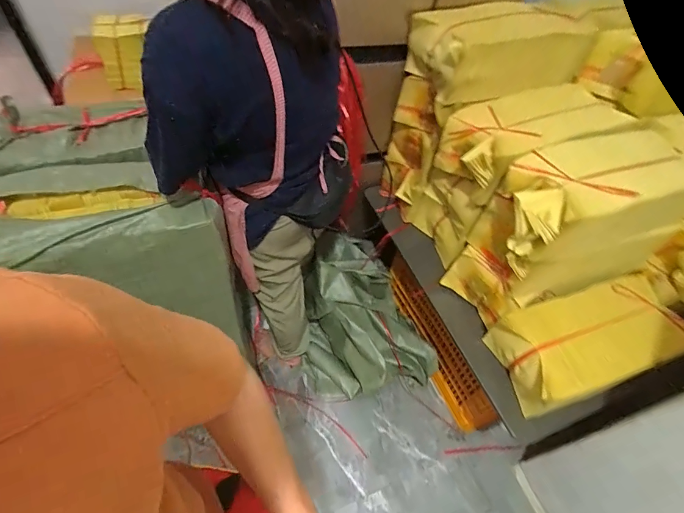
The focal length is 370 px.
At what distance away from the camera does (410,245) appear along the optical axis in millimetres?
1435

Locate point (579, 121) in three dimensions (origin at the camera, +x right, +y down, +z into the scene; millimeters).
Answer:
(672, -384, 1034)

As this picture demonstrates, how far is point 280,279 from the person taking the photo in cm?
105.2

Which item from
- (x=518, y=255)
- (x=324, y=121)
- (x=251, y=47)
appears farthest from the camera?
(x=518, y=255)

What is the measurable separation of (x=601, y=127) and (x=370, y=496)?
1.339 metres

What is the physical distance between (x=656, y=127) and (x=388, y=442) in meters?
1.320

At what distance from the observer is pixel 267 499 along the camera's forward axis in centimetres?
34.7

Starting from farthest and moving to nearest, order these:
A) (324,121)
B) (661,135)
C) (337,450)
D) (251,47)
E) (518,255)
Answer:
1. (337,450)
2. (661,135)
3. (518,255)
4. (324,121)
5. (251,47)

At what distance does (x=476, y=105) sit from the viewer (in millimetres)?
1036

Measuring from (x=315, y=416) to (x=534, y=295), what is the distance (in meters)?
0.861

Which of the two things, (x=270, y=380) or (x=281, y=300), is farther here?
(x=270, y=380)

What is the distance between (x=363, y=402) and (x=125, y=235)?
41.17 inches

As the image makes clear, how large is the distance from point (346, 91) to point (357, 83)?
3.89 inches

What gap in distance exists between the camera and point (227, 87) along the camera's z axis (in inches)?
23.69

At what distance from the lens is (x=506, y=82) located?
101.9 centimetres

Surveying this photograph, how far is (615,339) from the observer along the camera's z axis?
37.43 inches

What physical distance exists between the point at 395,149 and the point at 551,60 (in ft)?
1.840

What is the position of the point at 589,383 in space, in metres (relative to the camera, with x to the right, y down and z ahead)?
(0.595, 0.305, 0.894)

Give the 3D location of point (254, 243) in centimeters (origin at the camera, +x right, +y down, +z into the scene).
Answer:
(-21.5, -3.1, 89.8)

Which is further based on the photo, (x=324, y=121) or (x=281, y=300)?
(x=281, y=300)

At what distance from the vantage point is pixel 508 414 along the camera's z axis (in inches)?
51.26

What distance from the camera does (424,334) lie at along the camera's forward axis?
1463 millimetres

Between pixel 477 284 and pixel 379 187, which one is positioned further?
pixel 379 187
